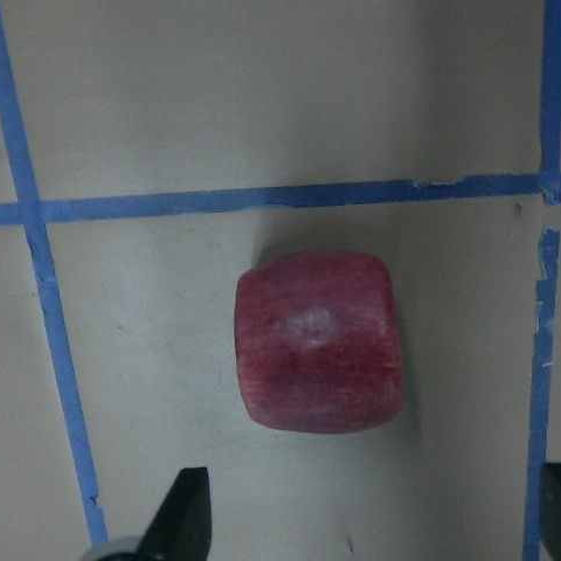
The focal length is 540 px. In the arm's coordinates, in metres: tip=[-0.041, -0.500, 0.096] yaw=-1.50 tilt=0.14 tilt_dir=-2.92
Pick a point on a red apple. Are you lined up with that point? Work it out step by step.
Red apple: pixel (317, 330)
Spot straight below the gripper: (360, 406)
Offset right in the image: about -0.016 m
Offset up in the image: about 0.030 m
Image right, in the arm's axes = (cos(yaw), sin(yaw)) = (cos(-1.50), sin(-1.50)) = (0.071, -0.997)
Image up, in the arm's axes = (-sin(yaw), cos(yaw)) = (0.997, 0.071)
Move = offset right * image right + offset up * image up = -0.016 * (0.071, -0.997) + 0.030 * (0.997, 0.071) = (0.029, 0.018) m
New position = tip + move = (-0.041, -0.500) + (0.029, 0.018) = (-0.012, -0.482) m
Distance to move = sqrt(0.029^2 + 0.018^2) = 0.034 m
Lined up (within 0.02 m)? 0.034 >= 0.02, so no
